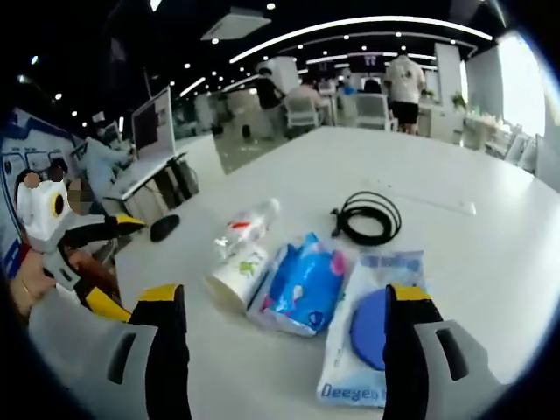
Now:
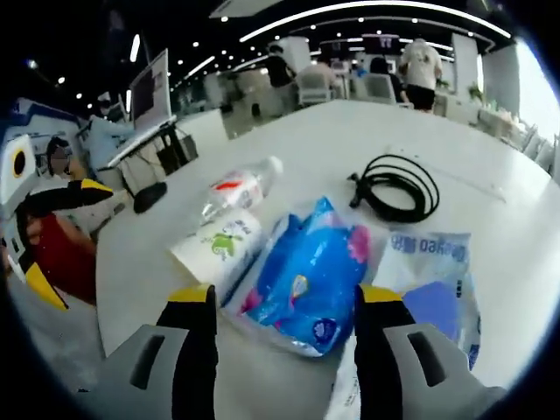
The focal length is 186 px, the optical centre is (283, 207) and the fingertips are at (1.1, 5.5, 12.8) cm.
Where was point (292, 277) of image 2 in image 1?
[292, 286]
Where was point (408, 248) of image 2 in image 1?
[372, 264]
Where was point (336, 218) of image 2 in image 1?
[321, 246]
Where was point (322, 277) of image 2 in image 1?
[312, 286]
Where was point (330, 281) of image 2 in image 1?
[318, 288]
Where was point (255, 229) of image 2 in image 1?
[265, 257]
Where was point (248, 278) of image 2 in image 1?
[262, 289]
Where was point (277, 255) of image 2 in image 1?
[281, 273]
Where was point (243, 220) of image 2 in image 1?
[257, 252]
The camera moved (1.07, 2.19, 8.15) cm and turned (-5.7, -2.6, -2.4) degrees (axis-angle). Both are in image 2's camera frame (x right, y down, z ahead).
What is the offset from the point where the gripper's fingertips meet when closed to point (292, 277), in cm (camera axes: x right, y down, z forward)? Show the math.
Same point in image 1: (292, 286)
Lens distortion: too large to triangulate
Depth by eye ≈ 12.5 cm
Right of the camera ≈ 0.6 cm
Down from the camera ≈ 4.9 cm
From the fingertips = (right, down, depth) − fingertips = (0.6, 4.9, 12.5) − (1.1, 5.5, 12.8) = (-0.5, -0.6, -0.3) cm
Between the fingers? yes
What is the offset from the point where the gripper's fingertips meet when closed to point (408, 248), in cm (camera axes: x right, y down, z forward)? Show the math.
Same point in image 1: (372, 264)
Lens distortion: too large to triangulate
Depth by eye ≈ 14.5 cm
Right of the camera ≈ 11.9 cm
Down from the camera ≈ 3.9 cm
From the fingertips = (right, down, depth) − fingertips = (11.9, 3.9, 14.5) − (1.1, 5.5, 12.8) = (10.8, -1.6, 1.7) cm
Between the fingers? no
